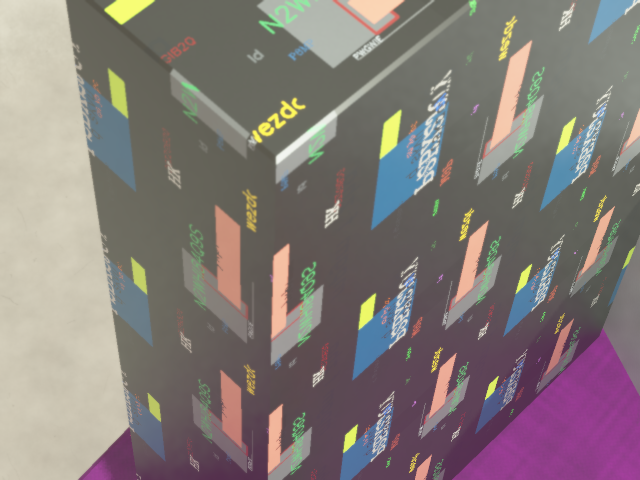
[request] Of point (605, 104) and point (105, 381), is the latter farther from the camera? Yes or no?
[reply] Yes
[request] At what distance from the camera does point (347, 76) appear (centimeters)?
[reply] It's about 28 cm away.
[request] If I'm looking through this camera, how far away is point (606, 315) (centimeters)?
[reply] Looks like 58 cm.
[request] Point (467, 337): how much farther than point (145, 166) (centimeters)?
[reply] 13 cm behind.
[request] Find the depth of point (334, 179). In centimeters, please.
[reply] Roughly 30 cm.
